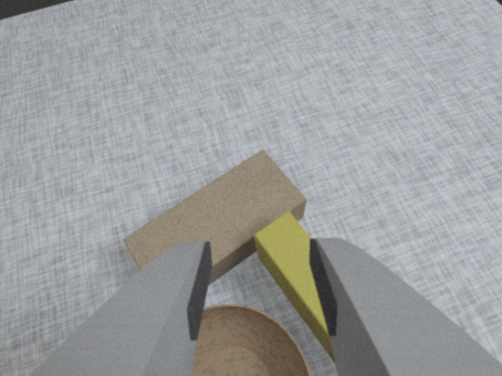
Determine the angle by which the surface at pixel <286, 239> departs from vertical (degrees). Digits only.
90
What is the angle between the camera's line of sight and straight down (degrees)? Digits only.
26
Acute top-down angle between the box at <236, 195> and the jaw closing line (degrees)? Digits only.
34
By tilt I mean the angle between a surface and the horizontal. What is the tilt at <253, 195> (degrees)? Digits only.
0
